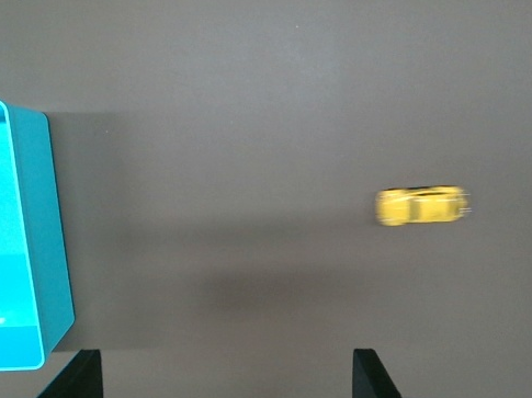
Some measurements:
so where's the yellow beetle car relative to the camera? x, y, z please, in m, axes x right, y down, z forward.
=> 0.239, 0.009, 0.539
